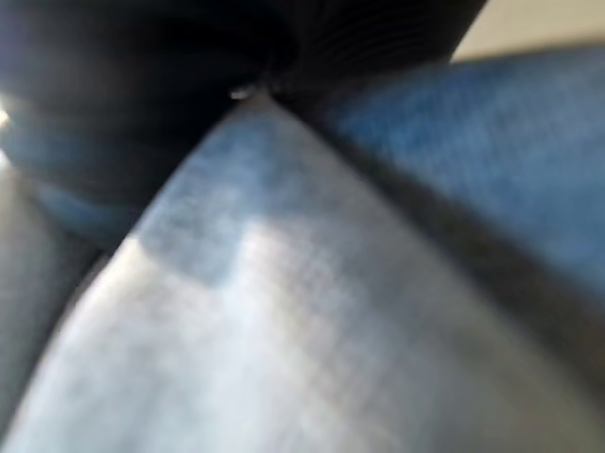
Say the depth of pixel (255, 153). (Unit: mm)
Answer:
52
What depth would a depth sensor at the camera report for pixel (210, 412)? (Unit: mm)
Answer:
39
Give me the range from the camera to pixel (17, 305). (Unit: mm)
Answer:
96
